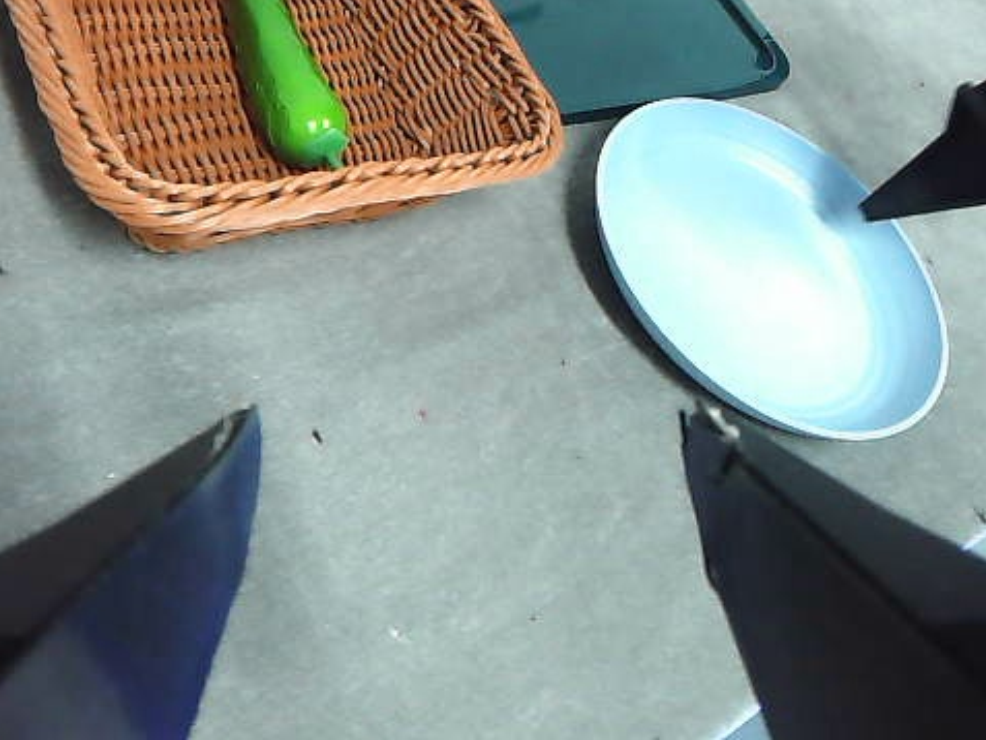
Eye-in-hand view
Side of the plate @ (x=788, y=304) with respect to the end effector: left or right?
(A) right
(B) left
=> (A)
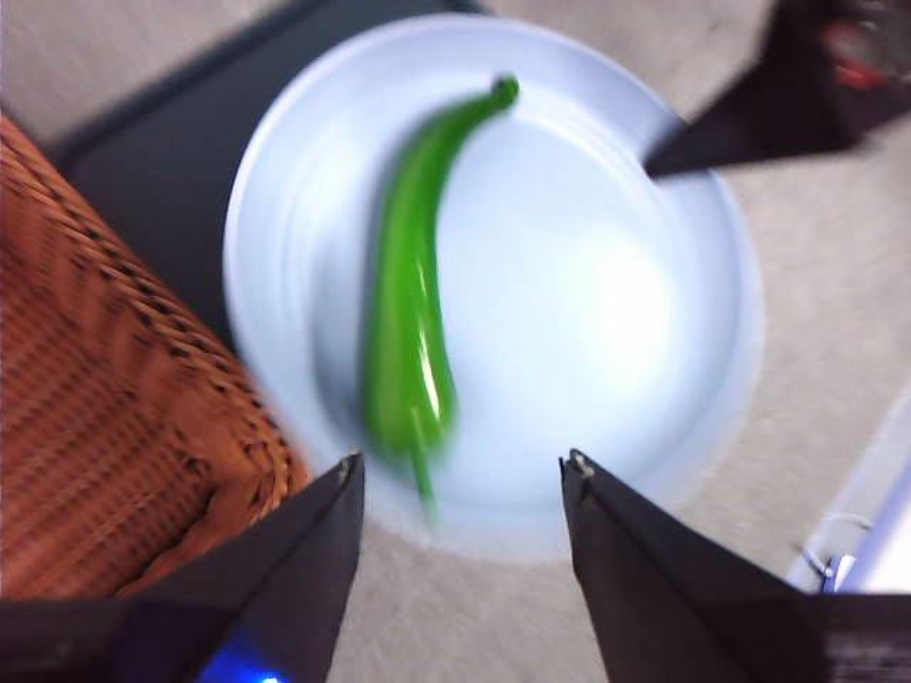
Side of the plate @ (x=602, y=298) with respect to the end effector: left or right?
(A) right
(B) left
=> (A)
